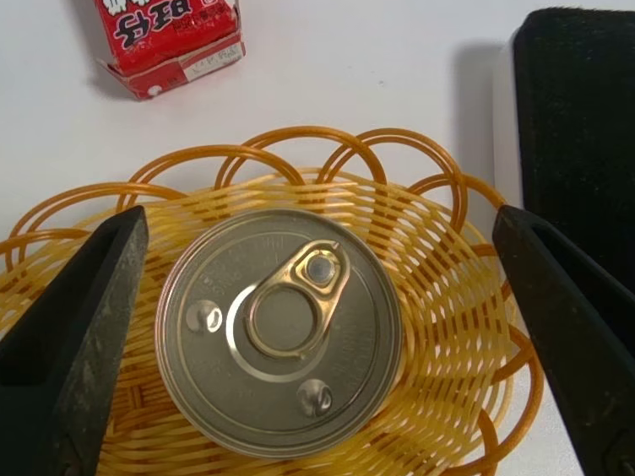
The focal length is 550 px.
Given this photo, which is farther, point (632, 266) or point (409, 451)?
point (632, 266)

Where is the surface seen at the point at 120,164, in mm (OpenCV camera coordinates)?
(-83, -31, 221)

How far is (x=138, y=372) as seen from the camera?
17.1 centimetres

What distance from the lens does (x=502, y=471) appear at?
0.646 ft

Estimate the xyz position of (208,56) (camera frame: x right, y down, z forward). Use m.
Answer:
(-0.045, -0.074, 0.219)

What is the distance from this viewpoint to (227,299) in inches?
5.92

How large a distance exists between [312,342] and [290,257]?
24 mm

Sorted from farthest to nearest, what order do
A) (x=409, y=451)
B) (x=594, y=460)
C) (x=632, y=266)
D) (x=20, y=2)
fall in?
1. (x=20, y=2)
2. (x=632, y=266)
3. (x=409, y=451)
4. (x=594, y=460)

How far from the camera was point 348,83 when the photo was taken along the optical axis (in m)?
0.238

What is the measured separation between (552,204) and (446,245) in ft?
0.149

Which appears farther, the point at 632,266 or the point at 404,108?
the point at 404,108

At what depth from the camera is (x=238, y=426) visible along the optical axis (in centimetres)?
14.2

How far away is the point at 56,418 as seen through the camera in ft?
0.223

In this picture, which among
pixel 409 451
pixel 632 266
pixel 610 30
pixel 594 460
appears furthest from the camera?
pixel 610 30

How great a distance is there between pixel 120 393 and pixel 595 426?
0.136m

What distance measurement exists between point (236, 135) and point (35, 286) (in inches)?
4.07

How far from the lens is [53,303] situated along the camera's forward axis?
0.087 metres

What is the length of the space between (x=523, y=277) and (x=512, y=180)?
0.099 metres

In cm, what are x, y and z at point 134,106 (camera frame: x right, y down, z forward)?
(-7.9, -5.7, 22.9)

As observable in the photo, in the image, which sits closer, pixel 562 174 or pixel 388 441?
pixel 388 441

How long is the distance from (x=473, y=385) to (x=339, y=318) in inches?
1.79

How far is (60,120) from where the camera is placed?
22.5 centimetres

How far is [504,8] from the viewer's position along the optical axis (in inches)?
9.97
